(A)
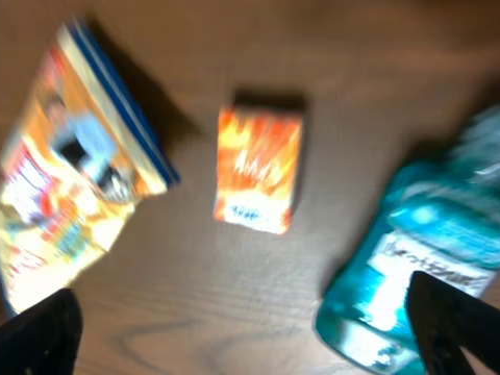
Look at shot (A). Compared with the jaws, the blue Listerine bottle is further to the right in the image.
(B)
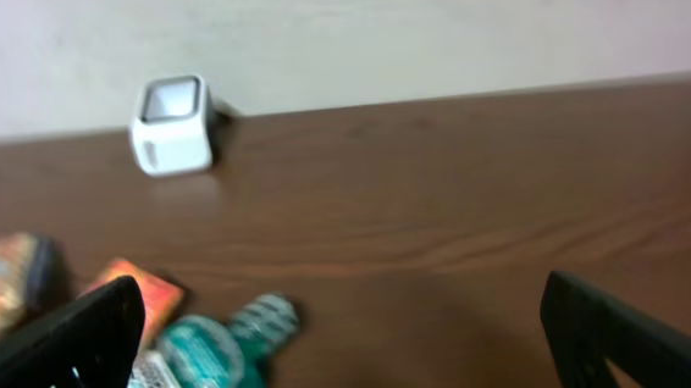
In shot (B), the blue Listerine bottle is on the left.
